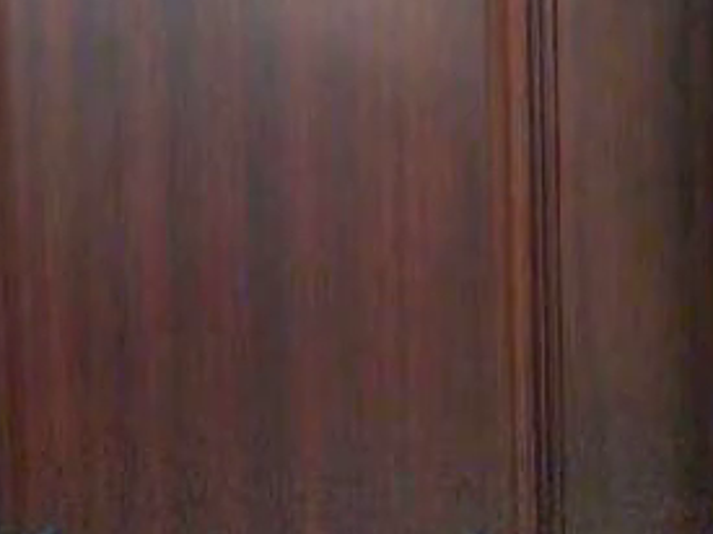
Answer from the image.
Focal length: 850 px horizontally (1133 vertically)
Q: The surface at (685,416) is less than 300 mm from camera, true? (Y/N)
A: N
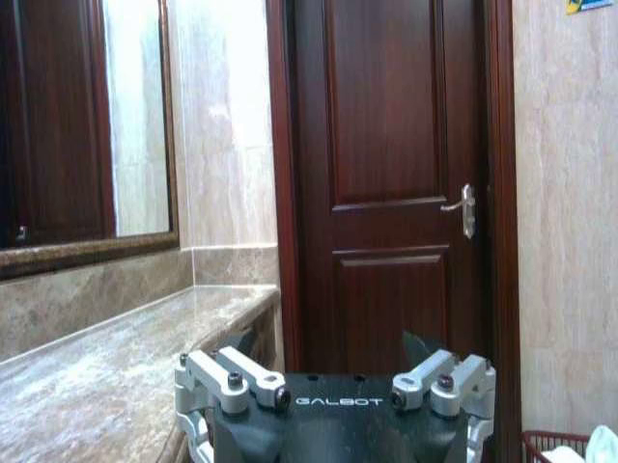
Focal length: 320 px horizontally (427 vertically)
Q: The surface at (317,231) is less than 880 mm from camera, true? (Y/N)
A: N
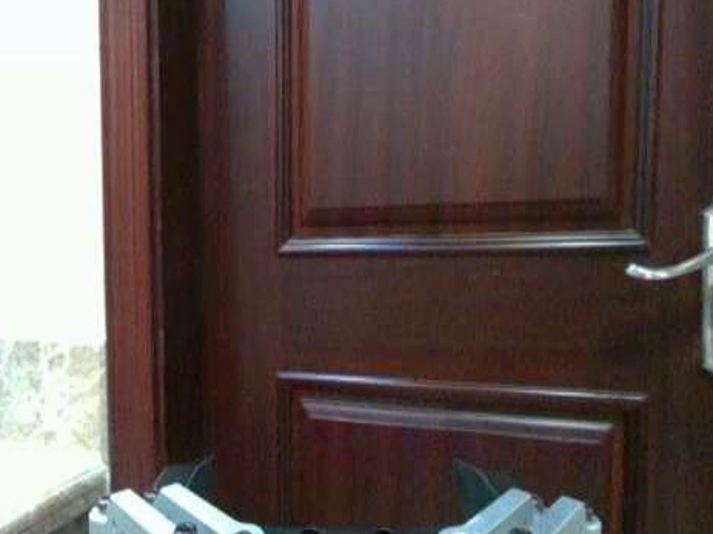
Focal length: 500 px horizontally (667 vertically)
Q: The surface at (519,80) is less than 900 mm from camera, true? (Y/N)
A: Y
